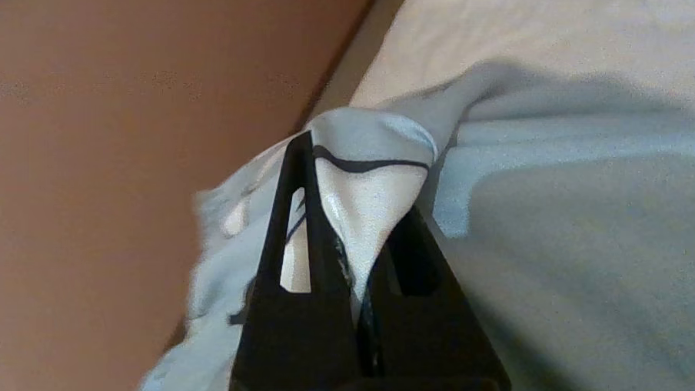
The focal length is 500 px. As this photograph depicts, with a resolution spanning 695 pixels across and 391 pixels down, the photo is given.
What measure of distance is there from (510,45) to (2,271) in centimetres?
116.8

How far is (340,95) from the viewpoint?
1892 millimetres

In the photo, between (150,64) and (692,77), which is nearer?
(692,77)

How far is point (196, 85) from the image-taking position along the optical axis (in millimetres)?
1480

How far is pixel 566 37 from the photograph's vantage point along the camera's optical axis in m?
0.740

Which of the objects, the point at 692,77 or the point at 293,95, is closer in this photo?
the point at 692,77

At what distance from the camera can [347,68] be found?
1.992 m

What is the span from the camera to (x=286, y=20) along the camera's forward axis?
178.3 cm

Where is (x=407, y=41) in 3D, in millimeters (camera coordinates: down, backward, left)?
(-290, -930, -110)

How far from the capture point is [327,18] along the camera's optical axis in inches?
77.10

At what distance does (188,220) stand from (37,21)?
0.675 m

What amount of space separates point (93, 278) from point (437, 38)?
1032 millimetres

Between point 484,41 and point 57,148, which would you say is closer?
point 484,41

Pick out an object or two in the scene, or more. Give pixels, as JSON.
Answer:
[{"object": "penguin pillow", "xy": [362, 185]}]

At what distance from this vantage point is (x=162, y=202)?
1.403 meters

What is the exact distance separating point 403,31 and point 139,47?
2.598ft

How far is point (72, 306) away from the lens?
1.211m

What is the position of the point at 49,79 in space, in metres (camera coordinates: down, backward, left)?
(-0.286, -1.139, 0.740)
